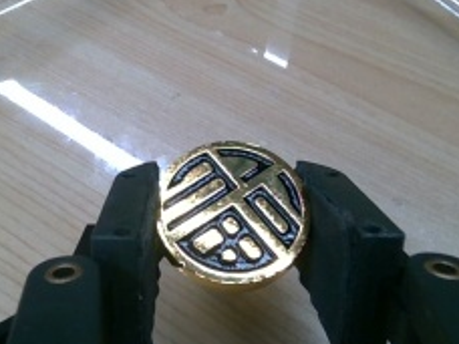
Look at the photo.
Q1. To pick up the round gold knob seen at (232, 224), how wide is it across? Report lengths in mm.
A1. 29

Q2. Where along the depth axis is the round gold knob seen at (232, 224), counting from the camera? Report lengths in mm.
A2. 85

